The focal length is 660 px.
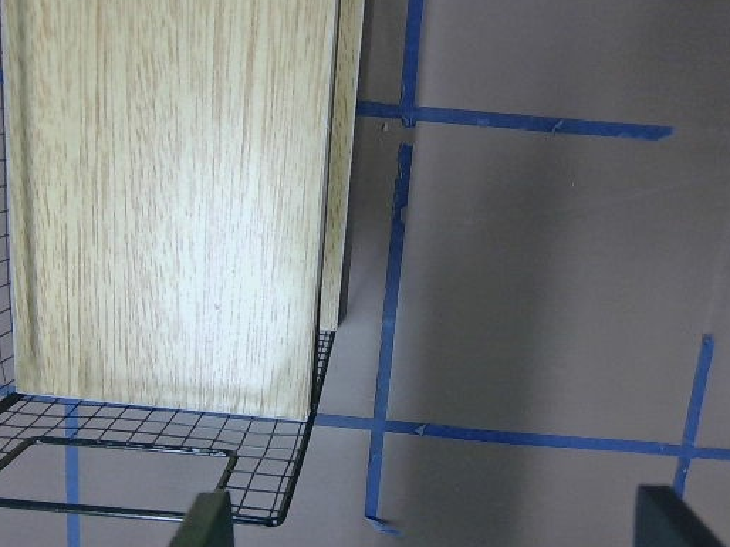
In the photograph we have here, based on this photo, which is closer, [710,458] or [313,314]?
[313,314]

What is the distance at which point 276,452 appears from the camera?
52.2 centimetres

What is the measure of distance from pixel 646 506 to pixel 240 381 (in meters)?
0.271

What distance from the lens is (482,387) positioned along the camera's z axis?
19.85 inches

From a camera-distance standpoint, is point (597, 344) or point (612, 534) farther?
point (612, 534)

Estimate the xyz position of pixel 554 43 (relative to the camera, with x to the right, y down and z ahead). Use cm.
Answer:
(12.9, -15.7, 44.3)

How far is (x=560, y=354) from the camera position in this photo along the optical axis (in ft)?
1.625

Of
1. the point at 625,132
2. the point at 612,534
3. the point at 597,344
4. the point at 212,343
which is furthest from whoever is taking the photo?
the point at 612,534

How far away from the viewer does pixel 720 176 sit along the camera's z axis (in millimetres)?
459

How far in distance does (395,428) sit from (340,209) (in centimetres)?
17.9

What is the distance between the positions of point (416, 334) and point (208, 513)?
36.6 centimetres

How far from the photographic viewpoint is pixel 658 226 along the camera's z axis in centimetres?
47.0

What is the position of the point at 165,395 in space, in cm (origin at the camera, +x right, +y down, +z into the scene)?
(-11.0, 6.7, 36.6)

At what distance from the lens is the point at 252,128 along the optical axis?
32.9 centimetres

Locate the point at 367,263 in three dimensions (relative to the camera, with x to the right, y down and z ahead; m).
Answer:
(0.002, -0.007, 0.484)

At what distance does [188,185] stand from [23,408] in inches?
12.07

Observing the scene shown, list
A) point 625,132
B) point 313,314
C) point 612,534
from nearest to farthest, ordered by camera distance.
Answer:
point 313,314 < point 625,132 < point 612,534

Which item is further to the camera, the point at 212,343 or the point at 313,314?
the point at 313,314

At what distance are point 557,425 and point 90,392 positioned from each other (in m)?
0.337

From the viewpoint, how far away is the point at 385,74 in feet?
1.480

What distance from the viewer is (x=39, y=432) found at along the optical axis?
0.526 meters

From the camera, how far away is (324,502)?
0.533m

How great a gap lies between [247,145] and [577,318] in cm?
28.6
